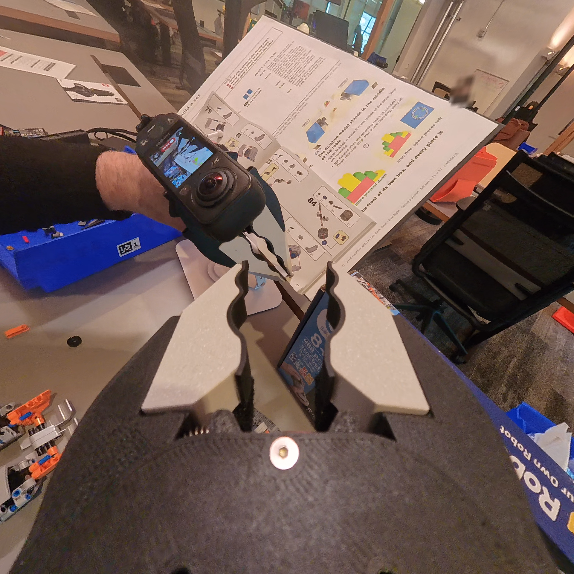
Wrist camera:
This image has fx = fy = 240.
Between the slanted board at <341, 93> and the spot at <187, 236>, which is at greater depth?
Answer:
The slanted board at <341, 93>
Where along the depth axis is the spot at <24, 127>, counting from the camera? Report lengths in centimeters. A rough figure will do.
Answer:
65 cm
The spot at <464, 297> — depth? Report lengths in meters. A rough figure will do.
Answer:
1.19 m
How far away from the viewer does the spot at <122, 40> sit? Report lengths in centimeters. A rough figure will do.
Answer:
338 cm
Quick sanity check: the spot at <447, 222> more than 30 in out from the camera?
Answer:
Yep
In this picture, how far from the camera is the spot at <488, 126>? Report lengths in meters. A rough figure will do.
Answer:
0.25 m
